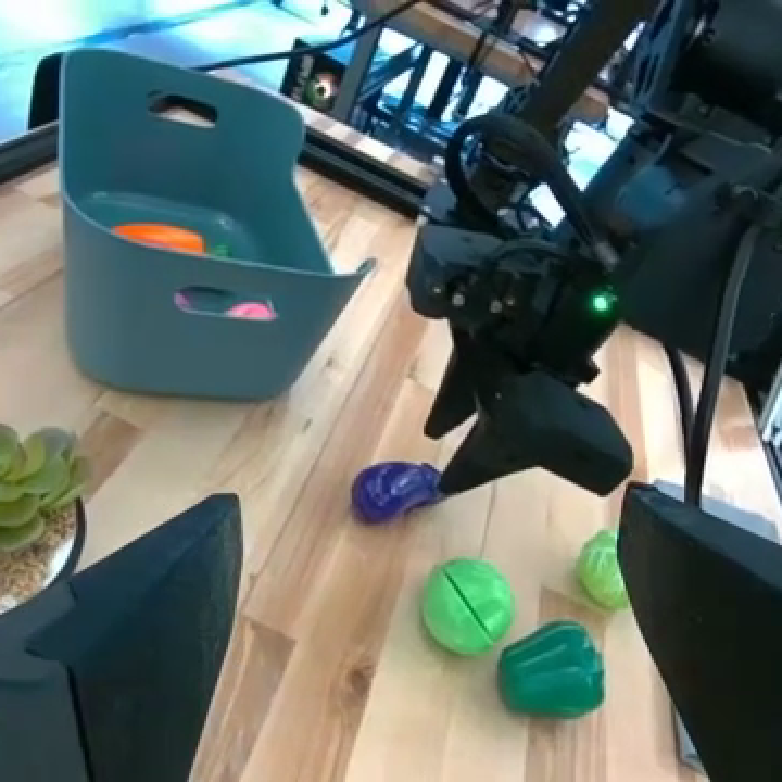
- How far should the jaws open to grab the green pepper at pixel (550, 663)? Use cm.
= 5.3
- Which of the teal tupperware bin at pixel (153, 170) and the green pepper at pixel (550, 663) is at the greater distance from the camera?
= teal tupperware bin
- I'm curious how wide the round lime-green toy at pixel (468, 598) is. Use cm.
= 4.9
